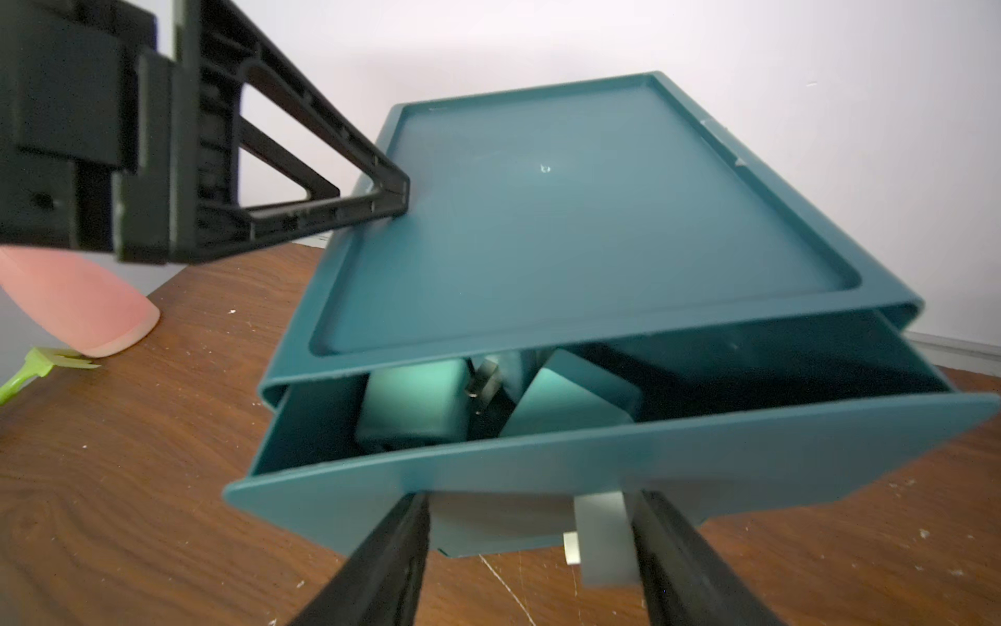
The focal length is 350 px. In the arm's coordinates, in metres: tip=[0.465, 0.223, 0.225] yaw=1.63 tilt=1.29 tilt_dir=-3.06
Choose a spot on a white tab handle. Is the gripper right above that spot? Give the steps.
White tab handle: pixel (601, 536)
Where the gripper would land: (514, 514)
Error right in the image ≈ 0.023 m
Error up in the image ≈ -0.003 m
Image right, in the arm's axes = (cos(yaw), sin(yaw)) = (cos(1.63), sin(1.63)) = (-0.059, 0.998)
Image up, in the arm's axes = (-sin(yaw), cos(yaw)) = (-0.998, -0.059)
Move = error right * image right + error up * image up = 0.023 * (-0.059, 0.998) + (-0.003) * (-0.998, -0.059) = (0.002, 0.023) m
Goal = tip + move = (0.465, 0.223) + (0.002, 0.023) = (0.467, 0.246) m
Distance to move = sqrt(0.002^2 + 0.023^2) = 0.023 m
Lined up (within 0.02 m)? 0.023 >= 0.02, so no
